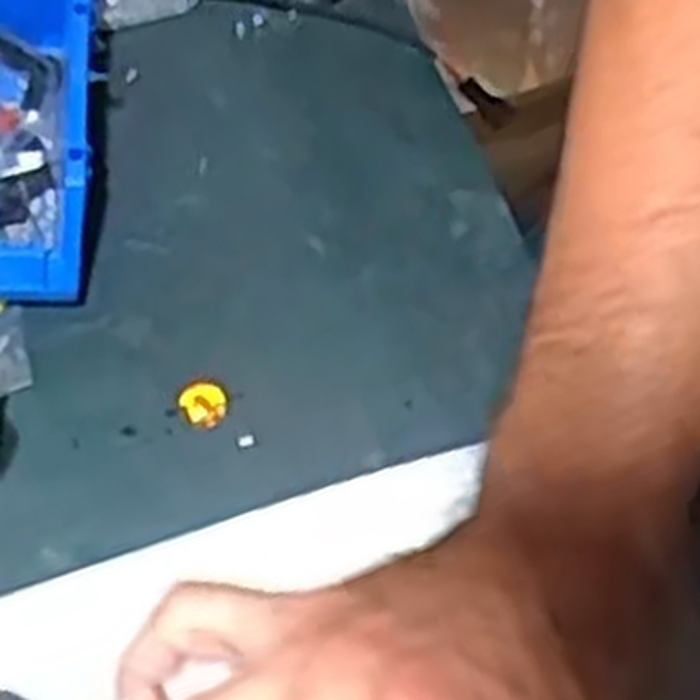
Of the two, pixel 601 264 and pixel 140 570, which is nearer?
pixel 601 264

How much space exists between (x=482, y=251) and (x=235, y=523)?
207 mm

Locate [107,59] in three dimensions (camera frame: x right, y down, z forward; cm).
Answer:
(-14.1, -16.9, 83.2)

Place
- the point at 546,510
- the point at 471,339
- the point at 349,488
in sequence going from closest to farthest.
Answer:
the point at 546,510
the point at 349,488
the point at 471,339

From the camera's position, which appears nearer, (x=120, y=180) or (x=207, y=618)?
(x=207, y=618)

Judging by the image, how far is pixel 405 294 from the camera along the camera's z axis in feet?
2.562

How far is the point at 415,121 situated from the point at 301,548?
10.85 inches

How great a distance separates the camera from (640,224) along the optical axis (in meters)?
0.398

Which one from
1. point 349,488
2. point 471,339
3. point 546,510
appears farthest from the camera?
point 471,339

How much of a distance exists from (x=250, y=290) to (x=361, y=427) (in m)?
0.104

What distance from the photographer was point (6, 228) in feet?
2.540

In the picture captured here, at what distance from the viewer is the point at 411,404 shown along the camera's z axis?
0.749 metres

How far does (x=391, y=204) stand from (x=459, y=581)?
18.64 inches

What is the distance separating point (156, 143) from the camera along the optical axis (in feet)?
2.687

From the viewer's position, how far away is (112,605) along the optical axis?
0.687 metres

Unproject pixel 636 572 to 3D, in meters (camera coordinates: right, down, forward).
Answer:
(0.074, 0.057, 0.373)

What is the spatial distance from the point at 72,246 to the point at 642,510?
44.1cm

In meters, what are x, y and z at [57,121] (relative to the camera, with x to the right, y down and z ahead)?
(-0.162, -0.127, 0.801)

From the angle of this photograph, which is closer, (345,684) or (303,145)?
(345,684)

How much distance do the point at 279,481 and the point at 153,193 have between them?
19.2 cm

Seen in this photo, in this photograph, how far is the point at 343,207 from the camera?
2.656ft

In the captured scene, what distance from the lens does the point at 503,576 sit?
1.196 feet

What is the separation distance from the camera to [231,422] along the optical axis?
74.7 centimetres
